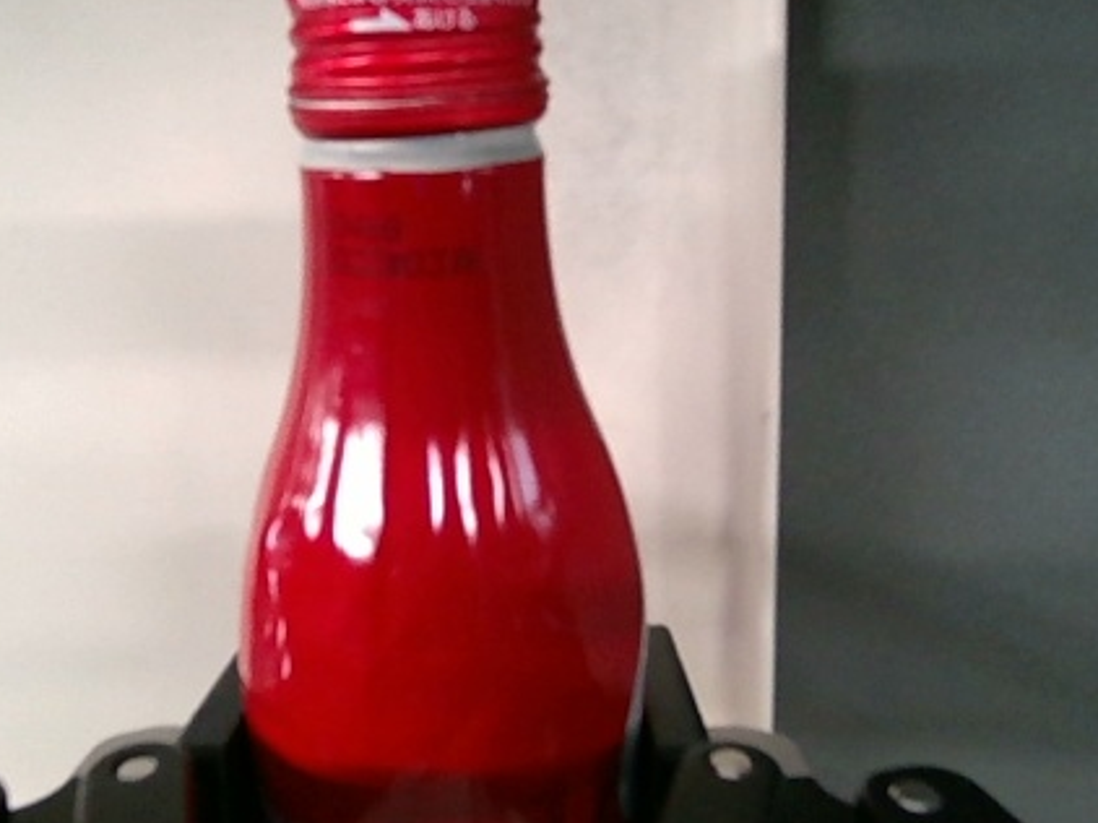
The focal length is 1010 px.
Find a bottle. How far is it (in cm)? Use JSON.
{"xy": [443, 602], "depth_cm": 10.3}
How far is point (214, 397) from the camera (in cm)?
23.8
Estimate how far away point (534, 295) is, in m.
0.107
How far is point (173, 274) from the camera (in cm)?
23.4
